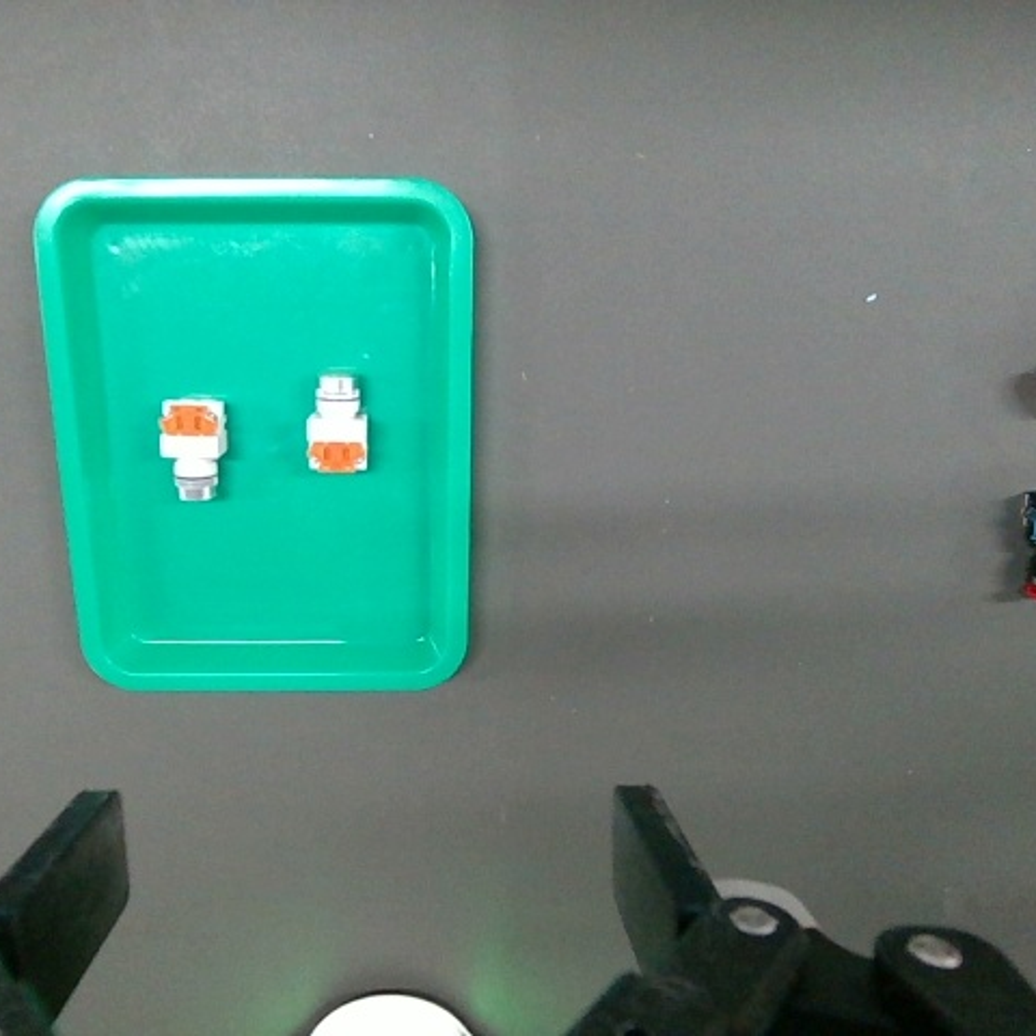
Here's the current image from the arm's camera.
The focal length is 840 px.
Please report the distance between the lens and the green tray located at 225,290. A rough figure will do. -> I'd estimate 53cm.
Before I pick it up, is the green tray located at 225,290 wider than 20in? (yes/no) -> No
